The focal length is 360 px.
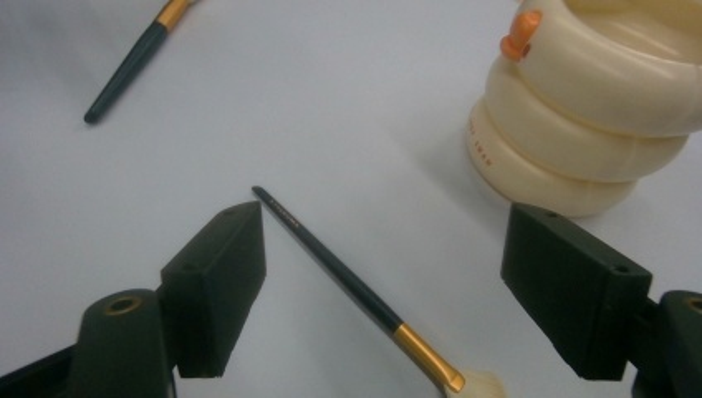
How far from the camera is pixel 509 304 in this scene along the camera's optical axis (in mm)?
180

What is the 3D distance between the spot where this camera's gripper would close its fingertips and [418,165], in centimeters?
12.3

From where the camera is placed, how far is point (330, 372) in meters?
0.156

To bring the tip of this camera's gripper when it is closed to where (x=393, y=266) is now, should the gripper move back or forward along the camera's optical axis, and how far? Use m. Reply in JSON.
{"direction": "forward", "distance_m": 0.074}

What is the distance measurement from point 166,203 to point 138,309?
0.149m

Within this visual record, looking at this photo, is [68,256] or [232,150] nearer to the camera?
[68,256]

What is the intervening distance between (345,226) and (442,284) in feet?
0.194

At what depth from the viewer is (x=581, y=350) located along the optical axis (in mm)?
70

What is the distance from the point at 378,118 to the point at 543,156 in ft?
0.360

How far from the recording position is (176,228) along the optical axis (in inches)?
7.42

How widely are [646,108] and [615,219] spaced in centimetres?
9.9

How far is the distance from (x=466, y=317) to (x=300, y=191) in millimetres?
110

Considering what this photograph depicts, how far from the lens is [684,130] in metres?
0.149

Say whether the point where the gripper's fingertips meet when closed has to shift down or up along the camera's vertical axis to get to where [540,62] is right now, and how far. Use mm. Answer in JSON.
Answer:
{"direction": "up", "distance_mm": 66}

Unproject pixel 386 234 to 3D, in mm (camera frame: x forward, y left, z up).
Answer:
(197, -20, -19)

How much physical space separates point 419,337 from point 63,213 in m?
0.192

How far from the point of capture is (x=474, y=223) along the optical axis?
206mm

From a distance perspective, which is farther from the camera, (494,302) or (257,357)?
(494,302)

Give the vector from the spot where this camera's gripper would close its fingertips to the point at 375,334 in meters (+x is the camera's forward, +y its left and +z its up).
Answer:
(0.054, -0.003, -0.056)

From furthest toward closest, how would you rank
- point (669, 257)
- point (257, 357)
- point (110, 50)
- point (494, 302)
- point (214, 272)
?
point (110, 50)
point (669, 257)
point (494, 302)
point (257, 357)
point (214, 272)

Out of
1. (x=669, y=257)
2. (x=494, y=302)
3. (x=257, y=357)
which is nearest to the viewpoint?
(x=257, y=357)

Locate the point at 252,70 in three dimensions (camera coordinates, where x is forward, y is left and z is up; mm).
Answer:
(266, 72, 95)

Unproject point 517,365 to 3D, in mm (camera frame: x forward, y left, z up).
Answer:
(163, -76, -76)

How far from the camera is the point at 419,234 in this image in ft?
0.651

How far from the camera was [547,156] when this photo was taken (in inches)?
6.94

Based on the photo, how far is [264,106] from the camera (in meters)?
0.245

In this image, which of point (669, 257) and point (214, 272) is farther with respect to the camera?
point (669, 257)
